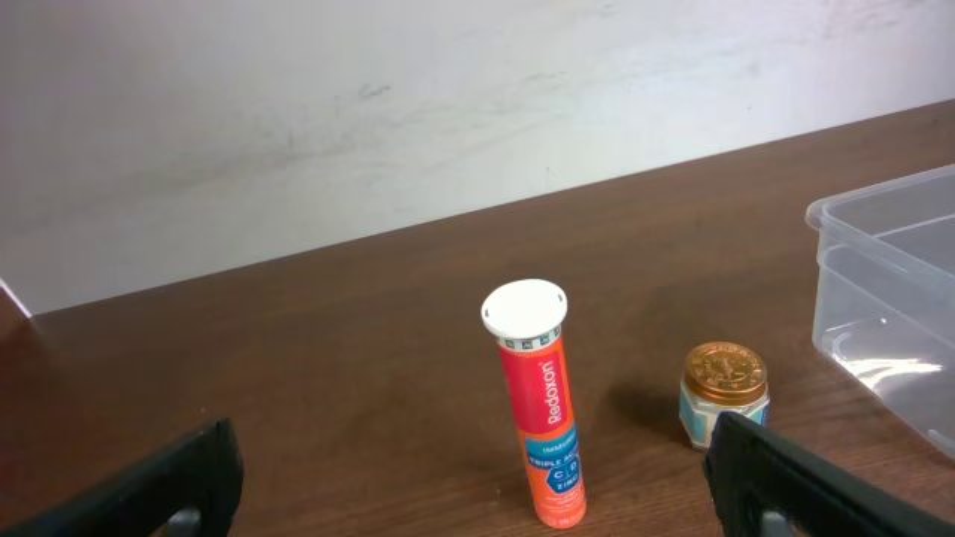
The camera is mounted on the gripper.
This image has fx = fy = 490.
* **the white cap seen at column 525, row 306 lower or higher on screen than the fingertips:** higher
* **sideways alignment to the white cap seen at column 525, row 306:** right: 18 mm
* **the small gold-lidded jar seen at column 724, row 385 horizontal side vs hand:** right
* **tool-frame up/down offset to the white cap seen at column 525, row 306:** down: 20 mm
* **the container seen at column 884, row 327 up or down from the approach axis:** down
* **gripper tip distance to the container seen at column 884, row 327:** 265 mm
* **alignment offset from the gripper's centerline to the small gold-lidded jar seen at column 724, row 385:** right: 122 mm, then down: 85 mm
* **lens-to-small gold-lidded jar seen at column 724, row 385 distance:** 239 mm
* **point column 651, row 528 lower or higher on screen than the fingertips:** lower
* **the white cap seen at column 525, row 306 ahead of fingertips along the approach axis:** 86 mm
